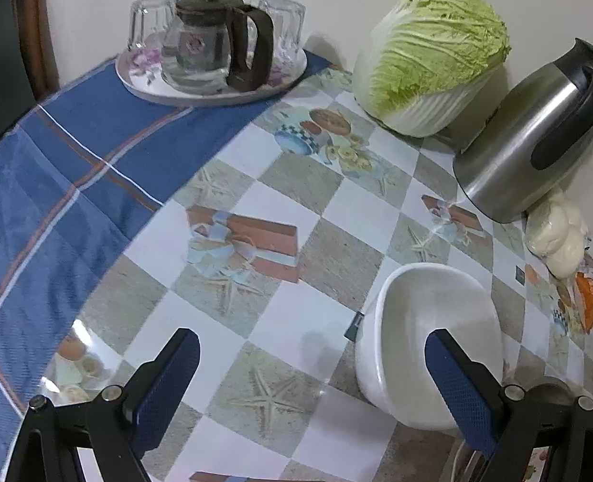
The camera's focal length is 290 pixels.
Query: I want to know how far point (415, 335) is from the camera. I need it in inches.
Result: about 8.8 in
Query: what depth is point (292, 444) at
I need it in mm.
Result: about 164 mm
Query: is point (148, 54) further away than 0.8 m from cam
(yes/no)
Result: no
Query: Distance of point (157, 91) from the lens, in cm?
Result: about 28.8 cm
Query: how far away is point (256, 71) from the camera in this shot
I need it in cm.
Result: about 28.5 cm
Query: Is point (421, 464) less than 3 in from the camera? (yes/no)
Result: no
